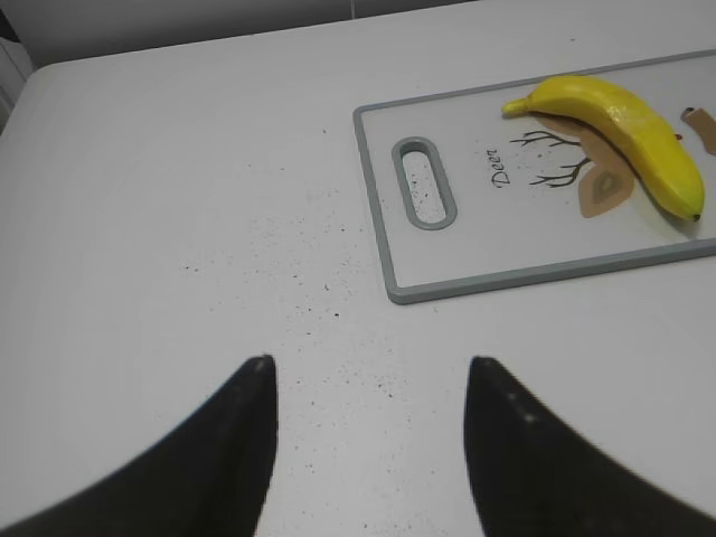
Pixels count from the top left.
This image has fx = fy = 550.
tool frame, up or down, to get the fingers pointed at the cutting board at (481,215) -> Shift down.
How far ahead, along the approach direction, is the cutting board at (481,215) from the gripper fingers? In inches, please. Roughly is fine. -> The cutting board at (481,215) is 12 inches ahead.
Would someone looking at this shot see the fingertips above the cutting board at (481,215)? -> No.
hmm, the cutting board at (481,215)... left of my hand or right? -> Should be right.
